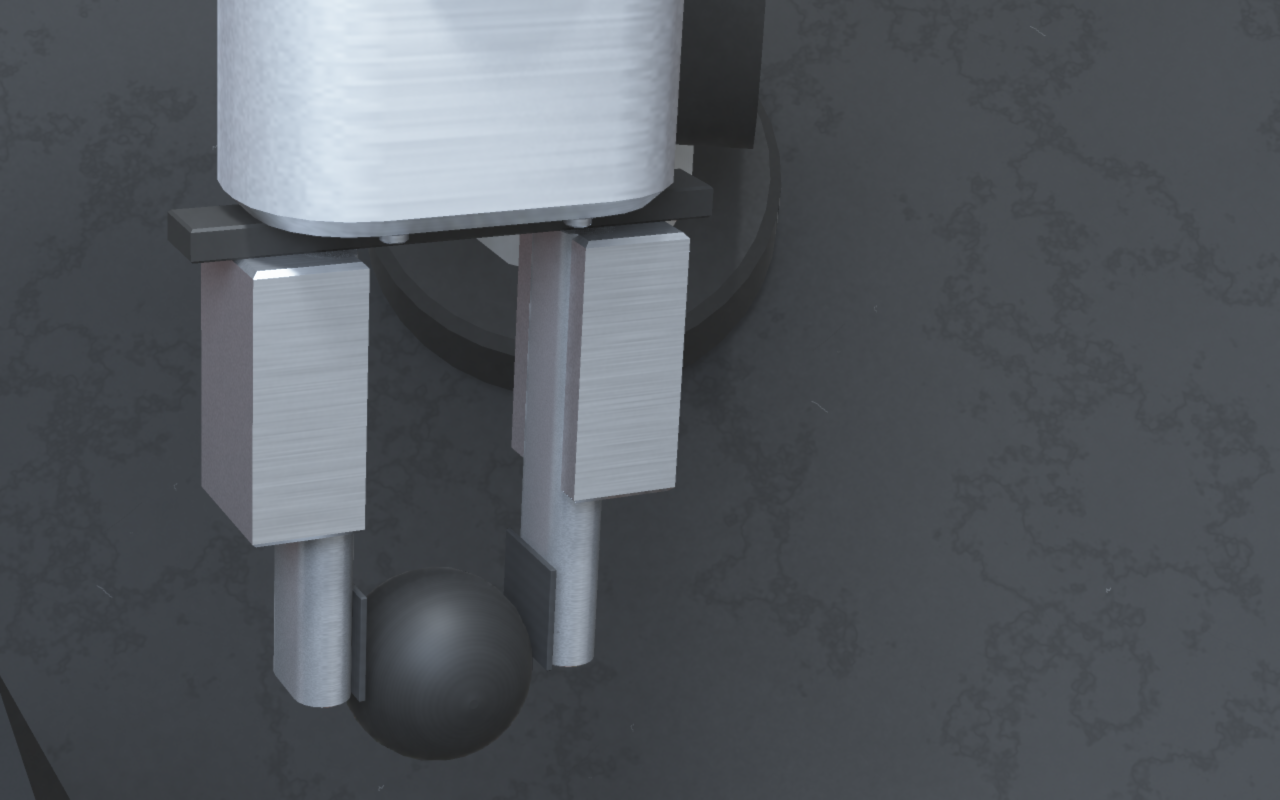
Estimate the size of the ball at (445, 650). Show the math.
Real size ≈ 3.5 cm
Edge pixels: (425, 759), (461, 570)
Apparent size = √((461 - 425)² + (759 - 570)²) = 192 px
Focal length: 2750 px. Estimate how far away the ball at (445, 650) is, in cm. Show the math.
Depth = focal length · real size / apparent size = 2750 · 3.5 / 192 = 50.1 cm
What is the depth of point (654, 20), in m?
0.463
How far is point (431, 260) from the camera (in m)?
0.917
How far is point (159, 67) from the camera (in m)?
0.991
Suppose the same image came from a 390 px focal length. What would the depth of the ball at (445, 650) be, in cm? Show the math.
Depth = focal length · real size / apparent size = 390 · 3.5 / 192 = 7.1 cm
